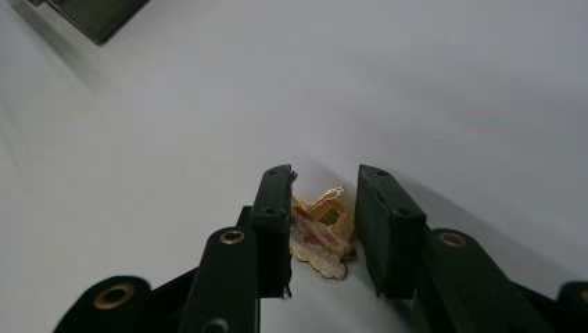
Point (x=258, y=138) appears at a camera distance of 14.4 cm.
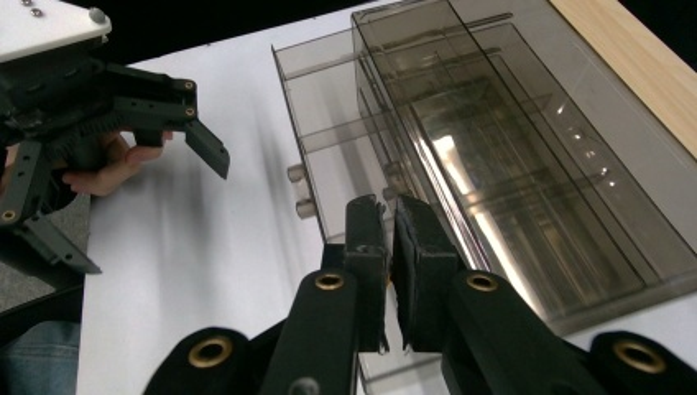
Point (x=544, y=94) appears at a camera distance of 27.2 cm.
